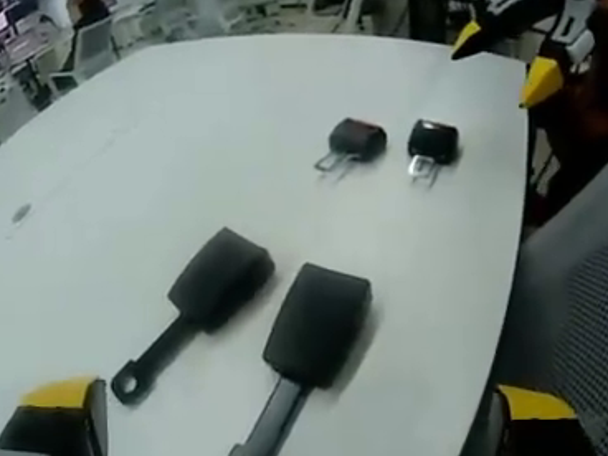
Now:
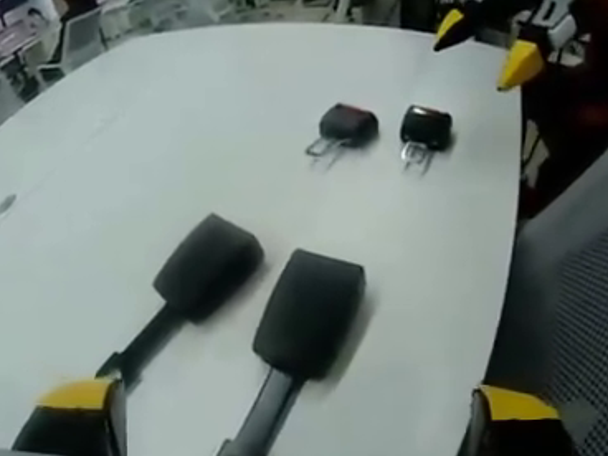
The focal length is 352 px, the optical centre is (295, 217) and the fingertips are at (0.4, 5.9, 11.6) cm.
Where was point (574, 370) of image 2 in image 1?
[571, 381]
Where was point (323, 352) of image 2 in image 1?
[330, 362]
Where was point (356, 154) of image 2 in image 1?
[364, 168]
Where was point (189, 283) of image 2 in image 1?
[202, 294]
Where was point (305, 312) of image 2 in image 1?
[313, 323]
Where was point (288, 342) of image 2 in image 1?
[296, 352]
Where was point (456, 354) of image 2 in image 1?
[459, 366]
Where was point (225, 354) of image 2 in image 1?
[236, 363]
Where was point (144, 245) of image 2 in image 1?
[156, 257]
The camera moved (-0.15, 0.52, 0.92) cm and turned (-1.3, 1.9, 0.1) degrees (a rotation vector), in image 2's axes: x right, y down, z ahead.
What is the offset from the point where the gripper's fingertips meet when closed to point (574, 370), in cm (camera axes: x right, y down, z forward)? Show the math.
In image 1: (571, 381)
Lens distortion: too large to triangulate
Depth by eye ≈ 13.1 cm
Right of the camera ≈ 14.9 cm
Down from the camera ≈ 8.2 cm
Offset = (right, down, depth) − fingertips = (14.9, 8.2, 13.1) − (0.4, 5.9, 11.6) = (14.5, 2.3, 1.5) cm
Would the fingertips close on that exact spot? no
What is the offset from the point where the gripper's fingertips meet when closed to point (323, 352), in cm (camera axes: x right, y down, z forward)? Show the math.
In image 1: (330, 362)
Lens distortion: small
Corrected for the turn = (330, 362) rotated by (1.3, -1.9, -0.1) degrees = (318, 352)
Disparity in x = 318 − 323 = -5 px, too small to triangulate
Depth by eye ≈ 19.1 cm
Right of the camera ≈ 1.6 cm
Down from the camera ≈ 7.7 cm
Offset = (right, down, depth) − fingertips = (1.6, 7.7, 19.1) − (0.4, 5.9, 11.6) = (1.2, 1.8, 7.5) cm
Would the fingertips close on that exact spot? no
